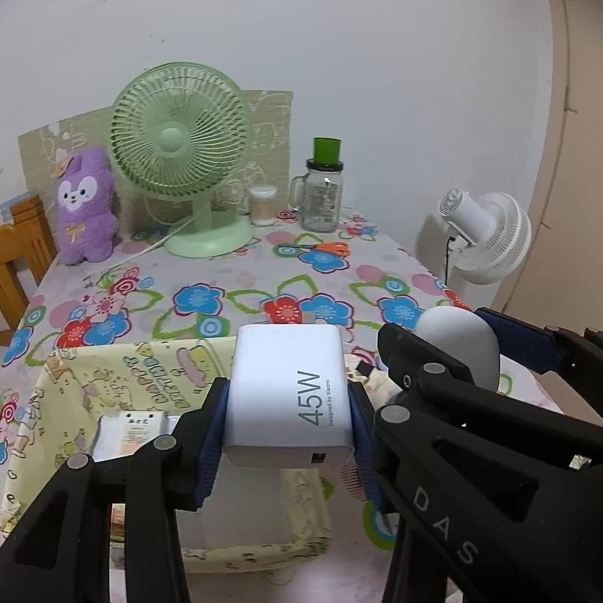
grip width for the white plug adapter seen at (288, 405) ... 4.4 cm
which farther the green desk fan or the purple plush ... the purple plush
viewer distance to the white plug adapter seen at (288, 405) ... 10.2 cm
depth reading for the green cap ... 49.2 cm
